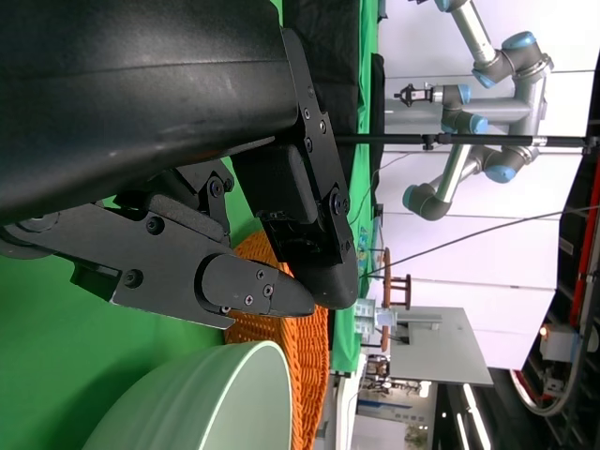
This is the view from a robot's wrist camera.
distance camera to the spot at <542, 76> ... 1.53 metres.
closer: the spot at <221, 412> or the spot at <396, 198> ... The spot at <221, 412>.
distance camera to the spot at <512, 87> ... 1.64 metres.
the spot at <563, 364> observed depth ... 4.54 metres.
